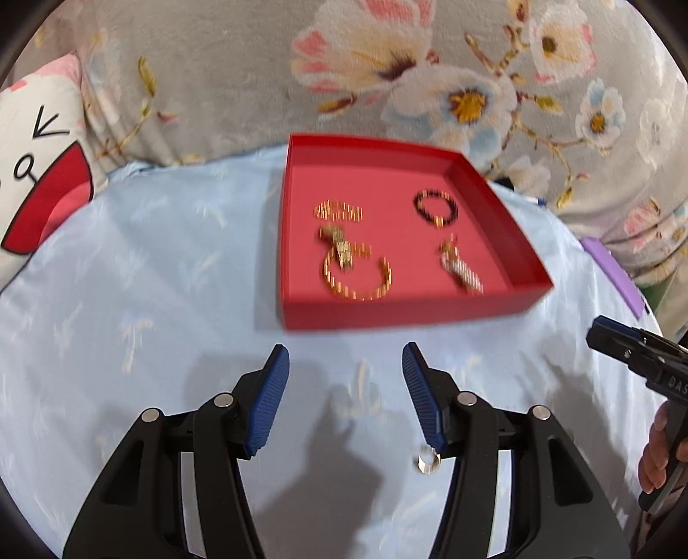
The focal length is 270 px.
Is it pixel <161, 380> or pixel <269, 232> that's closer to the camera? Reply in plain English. Closer: pixel <161, 380>
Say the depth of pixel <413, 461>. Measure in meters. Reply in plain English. Depth: 0.132 m.
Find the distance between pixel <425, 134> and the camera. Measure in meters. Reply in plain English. I'd say 0.361 m.
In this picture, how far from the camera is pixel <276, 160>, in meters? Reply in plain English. The camera is 0.358 m from pixel <276, 160>.
